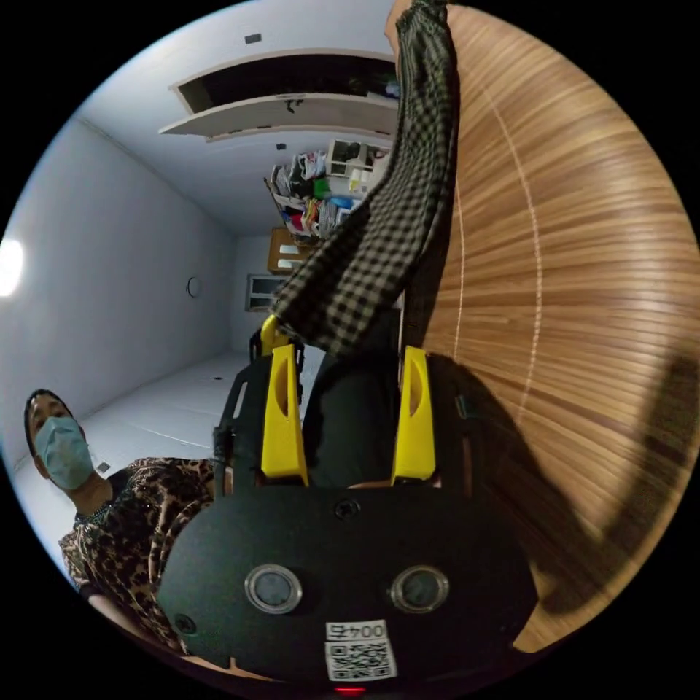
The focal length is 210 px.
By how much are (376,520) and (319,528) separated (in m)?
0.015

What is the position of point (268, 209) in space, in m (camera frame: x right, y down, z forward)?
(-1.612, -2.825, 3.203)

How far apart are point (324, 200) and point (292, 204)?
1.794 ft

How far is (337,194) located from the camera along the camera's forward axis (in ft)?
6.444

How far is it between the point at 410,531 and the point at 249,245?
6193 millimetres

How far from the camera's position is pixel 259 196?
271.1cm

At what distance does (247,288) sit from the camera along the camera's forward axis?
16.465ft

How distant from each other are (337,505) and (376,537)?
0.013 metres

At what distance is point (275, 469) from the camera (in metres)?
0.060

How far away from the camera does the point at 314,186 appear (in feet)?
6.298

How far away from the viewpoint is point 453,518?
41 mm

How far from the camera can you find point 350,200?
1.993 metres

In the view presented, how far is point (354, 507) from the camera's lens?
0.046 metres

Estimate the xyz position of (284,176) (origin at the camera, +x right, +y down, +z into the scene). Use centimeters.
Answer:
(-83.5, -221.0, 187.3)

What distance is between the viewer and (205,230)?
330.1 cm

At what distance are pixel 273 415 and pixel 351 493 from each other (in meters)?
0.043

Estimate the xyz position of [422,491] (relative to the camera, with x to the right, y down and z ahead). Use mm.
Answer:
(20, 39, 49)

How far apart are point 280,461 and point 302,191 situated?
285.8cm
